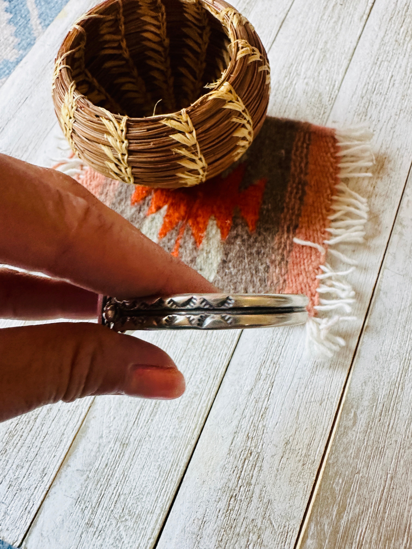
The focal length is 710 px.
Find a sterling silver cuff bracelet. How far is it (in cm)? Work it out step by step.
Location: (204, 312)
Edge pixels: (100, 315), (306, 310)
Span in the image = √((306 - 100)² + (315 - 310)²) = 206 px
Physical span ≈ 6.4 cm
Depth = focal length · physical span / span in the image = 710 · 6.4 / 206 = 22.1 cm
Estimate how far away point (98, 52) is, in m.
0.320
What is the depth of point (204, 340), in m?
0.307
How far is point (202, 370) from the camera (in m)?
0.302
